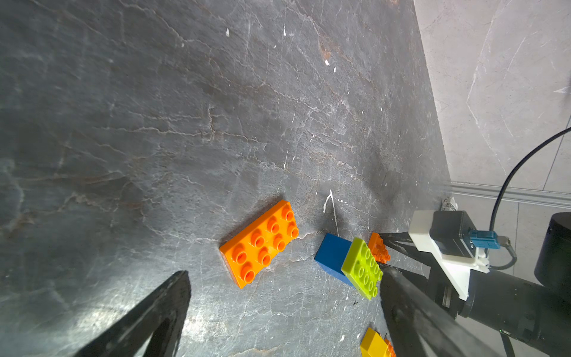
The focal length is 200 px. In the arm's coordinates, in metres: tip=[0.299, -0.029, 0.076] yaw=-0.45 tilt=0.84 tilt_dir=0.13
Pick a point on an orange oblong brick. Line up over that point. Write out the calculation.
Orange oblong brick: pixel (259, 244)
Spot straight below the gripper: (229, 247)
Offset right in the picture ≈ 0.023 m
Offset up in the picture ≈ -0.003 m
Picture right, in the arm's axes = (cos(yaw), sin(yaw)) = (cos(-0.45), sin(-0.45)) = (0.900, -0.435)
Picture up, in the arm's axes = (-sin(yaw), cos(yaw)) = (0.435, 0.900)
Move = offset right * picture right + offset up * picture up = 0.023 * (0.900, -0.435) + (-0.003) * (0.435, 0.900) = (0.019, -0.013) m
Target = tip + move = (0.299, -0.029) + (0.019, -0.013) = (0.318, -0.042) m
Length of the move = sqrt(0.019^2 + (-0.013)^2) = 0.023 m
Lined up to begin with (within 0.02 m)? 0.023 >= 0.02, so no
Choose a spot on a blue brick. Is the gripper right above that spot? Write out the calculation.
Blue brick: pixel (332, 255)
Spot straight below the gripper: (229, 247)
Offset right in the picture ≈ 0.111 m
Offset up in the picture ≈ -0.037 m
Picture right, in the arm's axes = (cos(yaw), sin(yaw)) = (cos(-0.45), sin(-0.45)) = (0.900, -0.435)
Picture up, in the arm's axes = (-sin(yaw), cos(yaw)) = (0.435, 0.900)
Move = offset right * picture right + offset up * picture up = 0.111 * (0.900, -0.435) + (-0.037) * (0.435, 0.900) = (0.084, -0.082) m
Target = tip + move = (0.299, -0.029) + (0.084, -0.082) = (0.383, -0.111) m
Length of the move = sqrt(0.084^2 + (-0.082)^2) = 0.117 m
Lined up (within 0.02 m)? 0.117 >= 0.02, so no
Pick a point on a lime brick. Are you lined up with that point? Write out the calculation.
Lime brick: pixel (362, 267)
Spot straight below the gripper: (229, 247)
Offset right in the picture ≈ 0.110 m
Offset up in the picture ≈ -0.038 m
Picture right, in the arm's axes = (cos(yaw), sin(yaw)) = (cos(-0.45), sin(-0.45)) = (0.900, -0.435)
Picture up, in the arm's axes = (-sin(yaw), cos(yaw)) = (0.435, 0.900)
Move = offset right * picture right + offset up * picture up = 0.110 * (0.900, -0.435) + (-0.038) * (0.435, 0.900) = (0.082, -0.082) m
Target = tip + move = (0.299, -0.029) + (0.082, -0.082) = (0.381, -0.111) m
Length of the move = sqrt(0.082^2 + (-0.082)^2) = 0.116 m
Lined up (within 0.02 m)? 0.116 >= 0.02, so no
